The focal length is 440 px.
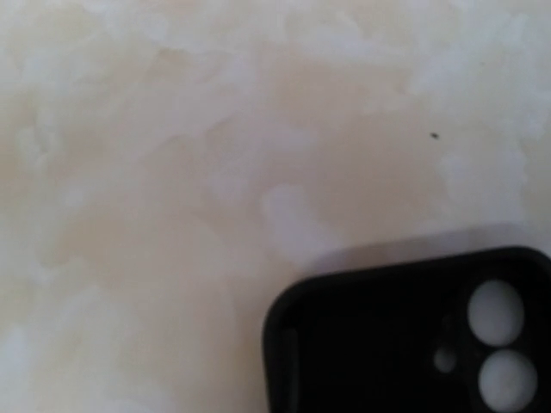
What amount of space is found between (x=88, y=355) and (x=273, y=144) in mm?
73

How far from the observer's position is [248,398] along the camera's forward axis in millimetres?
101

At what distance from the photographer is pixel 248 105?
0.391 ft

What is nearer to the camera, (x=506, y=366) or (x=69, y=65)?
(x=506, y=366)

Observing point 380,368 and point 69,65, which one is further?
point 69,65

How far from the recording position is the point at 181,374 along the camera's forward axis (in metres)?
0.103

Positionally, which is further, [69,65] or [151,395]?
[69,65]

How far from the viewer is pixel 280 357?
0.102m

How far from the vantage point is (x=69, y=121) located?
11.9 cm

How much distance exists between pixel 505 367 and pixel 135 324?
3.74 inches

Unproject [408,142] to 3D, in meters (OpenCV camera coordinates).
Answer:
(0.037, -0.018, 0.116)

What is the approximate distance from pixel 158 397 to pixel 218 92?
0.270ft

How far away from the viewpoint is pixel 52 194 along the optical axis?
114 mm

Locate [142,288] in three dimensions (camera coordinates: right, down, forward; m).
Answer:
(-0.033, 0.021, 0.108)

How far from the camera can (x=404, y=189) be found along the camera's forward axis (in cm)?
11.3

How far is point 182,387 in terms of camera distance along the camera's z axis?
0.102 metres

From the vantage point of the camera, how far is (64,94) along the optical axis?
4.78 inches

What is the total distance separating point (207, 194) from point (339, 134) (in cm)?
3.9

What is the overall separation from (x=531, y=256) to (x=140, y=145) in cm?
10.9

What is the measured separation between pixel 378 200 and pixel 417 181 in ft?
0.040

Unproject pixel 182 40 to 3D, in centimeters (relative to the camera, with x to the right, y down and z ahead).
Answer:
(-2.6, -4.9, 12.5)
